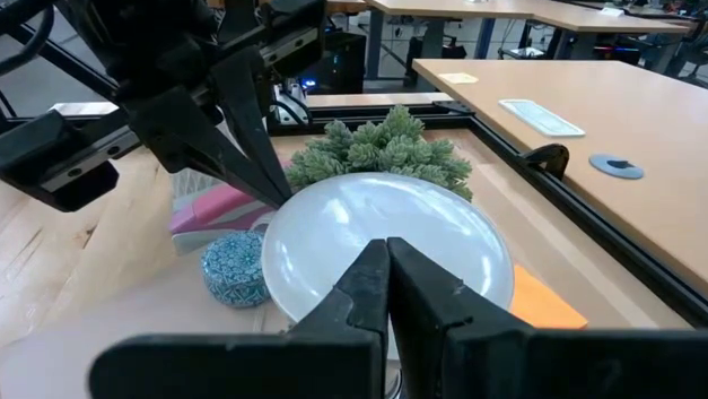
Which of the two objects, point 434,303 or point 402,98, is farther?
point 402,98

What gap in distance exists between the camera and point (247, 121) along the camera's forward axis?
7.42 inches

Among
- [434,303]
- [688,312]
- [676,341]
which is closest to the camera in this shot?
[676,341]

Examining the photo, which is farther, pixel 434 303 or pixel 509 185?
pixel 509 185

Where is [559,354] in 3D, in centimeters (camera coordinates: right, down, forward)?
(1.9, 1.4, 3.4)

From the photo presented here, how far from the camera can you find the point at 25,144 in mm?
156

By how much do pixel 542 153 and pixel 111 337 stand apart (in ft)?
1.725

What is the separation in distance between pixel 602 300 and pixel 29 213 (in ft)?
1.931

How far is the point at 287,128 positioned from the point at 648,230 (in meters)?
0.499

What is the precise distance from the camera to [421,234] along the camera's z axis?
0.484 ft

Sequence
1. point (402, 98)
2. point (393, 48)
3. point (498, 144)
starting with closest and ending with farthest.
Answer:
point (498, 144) → point (402, 98) → point (393, 48)

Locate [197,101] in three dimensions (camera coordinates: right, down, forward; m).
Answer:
(-0.085, -0.053, 0.196)

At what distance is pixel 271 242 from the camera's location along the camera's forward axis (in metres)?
0.144

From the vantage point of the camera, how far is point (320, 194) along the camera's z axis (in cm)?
16.7

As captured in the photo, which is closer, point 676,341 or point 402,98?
point 676,341

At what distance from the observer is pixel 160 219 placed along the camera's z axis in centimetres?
39.7

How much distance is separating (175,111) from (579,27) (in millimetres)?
2461

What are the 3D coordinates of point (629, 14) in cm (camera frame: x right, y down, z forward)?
(186.7, -125.4, 246.5)

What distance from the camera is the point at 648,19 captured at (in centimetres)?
227.3

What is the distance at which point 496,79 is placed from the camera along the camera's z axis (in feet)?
3.017

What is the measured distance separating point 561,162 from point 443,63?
602 mm

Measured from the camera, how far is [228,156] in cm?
18.5

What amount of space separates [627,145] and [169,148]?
72.9 centimetres
